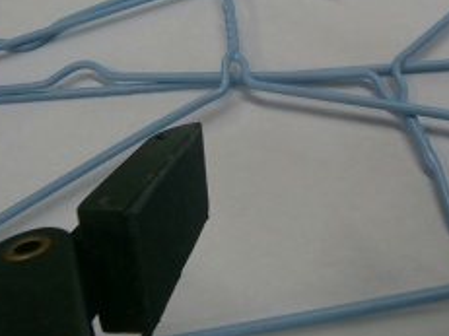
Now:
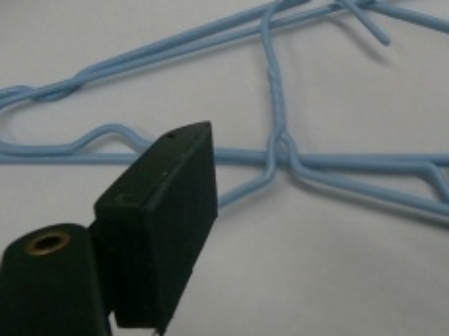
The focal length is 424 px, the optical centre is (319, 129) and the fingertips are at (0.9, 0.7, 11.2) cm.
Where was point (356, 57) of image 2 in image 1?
out of view
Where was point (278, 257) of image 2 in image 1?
[232, 156]
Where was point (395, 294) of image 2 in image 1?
[338, 179]
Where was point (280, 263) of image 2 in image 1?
[234, 161]
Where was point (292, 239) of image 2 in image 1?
[244, 141]
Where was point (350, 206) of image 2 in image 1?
[297, 110]
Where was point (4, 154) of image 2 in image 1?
out of view
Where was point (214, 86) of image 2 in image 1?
[177, 26]
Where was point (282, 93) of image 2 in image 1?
[236, 24]
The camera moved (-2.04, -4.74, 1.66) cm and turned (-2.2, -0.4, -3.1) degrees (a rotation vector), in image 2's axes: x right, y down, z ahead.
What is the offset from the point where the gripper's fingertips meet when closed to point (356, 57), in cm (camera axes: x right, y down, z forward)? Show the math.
Match in image 1: out of view, so can't triangulate
Estimated depth ≈ 21.2 cm
Right of the camera = (x - centre x) · depth / focal length = (356 - 319) · 21.2 / 424 = 1.8 cm
Down from the camera = (y - centre y) · depth / focal length = (57 - 129) · 21.2 / 424 = -3.6 cm
From the fingertips = (right, down, depth) - fingertips = (1.8, -3.6, 21.2) - (0.9, 0.7, 11.2) = (0.9, -4.3, 10.0) cm
Is that point where the fingertips would close? no
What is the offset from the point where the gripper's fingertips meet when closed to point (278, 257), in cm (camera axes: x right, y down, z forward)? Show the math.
Match in image 1: (232, 156)
Lens distortion: small
Corrected for the turn = (232, 156) rotated by (2.2, 0.4, 3.1) degrees = (234, 135)
Parallax in y = 135 - 257 = -122 px
Pixels from centre = 135 - 129 = 6 px
Depth = (focal length · move down - pixels from centre · move ahead) / parallax = (424 · (-4.74) - 6 · 1.66) / (-122) = (-2009.76 - 9.96) / (-122) = -2019.72 / (-122) = 16.6 cm
Right of the camera = (x - centre x) · depth / focal length = (278 - 319) · 16.6 / 424 = -1.6 cm
Down from the camera = (y - centre y) · depth / focal length = (257 - 129) · 16.6 / 424 = 5.0 cm
From the fingertips = (right, down, depth) - fingertips = (-1.6, 5.0, 16.6) - (0.9, 0.7, 11.2) = (-2.5, 4.3, 5.4) cm
Is that point where the fingertips would close? no
